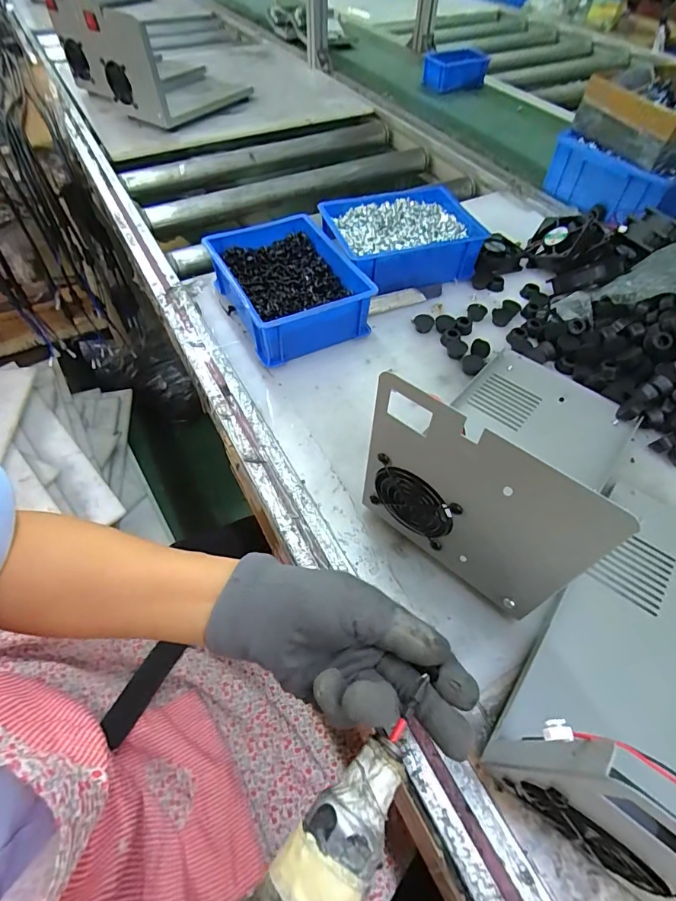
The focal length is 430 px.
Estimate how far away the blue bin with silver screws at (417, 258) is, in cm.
60.2
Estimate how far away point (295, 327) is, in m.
0.505
